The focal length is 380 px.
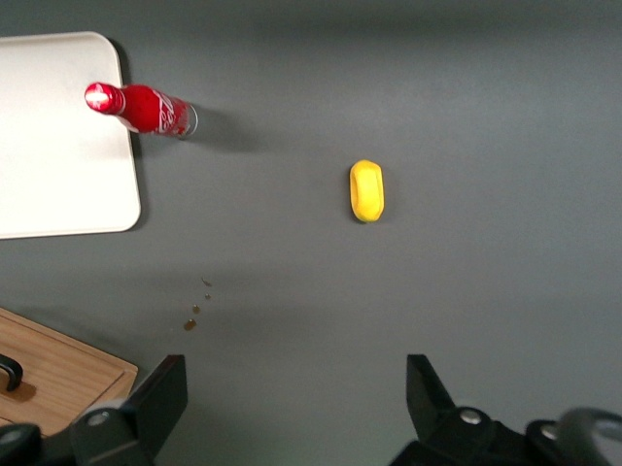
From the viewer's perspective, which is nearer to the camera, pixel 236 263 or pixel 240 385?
pixel 236 263

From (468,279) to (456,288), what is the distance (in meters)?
0.023

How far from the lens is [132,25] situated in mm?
493

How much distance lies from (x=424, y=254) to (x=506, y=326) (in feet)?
0.566

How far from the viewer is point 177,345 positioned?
57.4 centimetres

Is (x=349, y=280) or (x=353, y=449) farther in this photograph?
(x=353, y=449)

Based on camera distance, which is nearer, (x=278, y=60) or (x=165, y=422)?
(x=165, y=422)

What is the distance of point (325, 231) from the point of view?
1.770 feet

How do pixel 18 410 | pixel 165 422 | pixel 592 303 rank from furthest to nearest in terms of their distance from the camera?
pixel 592 303, pixel 18 410, pixel 165 422

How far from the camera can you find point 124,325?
570mm

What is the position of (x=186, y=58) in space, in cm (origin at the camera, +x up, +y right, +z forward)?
(23.5, -17.4, 50.0)

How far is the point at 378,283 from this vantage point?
0.553 m

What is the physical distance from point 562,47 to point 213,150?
19.26 inches

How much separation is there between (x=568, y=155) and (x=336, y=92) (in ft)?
1.095

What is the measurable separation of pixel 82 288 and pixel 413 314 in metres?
0.500

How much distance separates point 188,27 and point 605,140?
0.589 metres

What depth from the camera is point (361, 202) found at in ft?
1.596

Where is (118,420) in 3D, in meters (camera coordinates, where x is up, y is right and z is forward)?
(-0.048, -0.051, 0.095)

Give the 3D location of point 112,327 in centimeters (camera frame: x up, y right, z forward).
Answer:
(-14.5, -31.2, 57.1)

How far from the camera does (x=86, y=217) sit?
0.538 metres

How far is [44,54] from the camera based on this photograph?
50.0 centimetres

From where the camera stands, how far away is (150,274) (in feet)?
1.820

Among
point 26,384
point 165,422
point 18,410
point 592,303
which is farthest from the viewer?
point 592,303
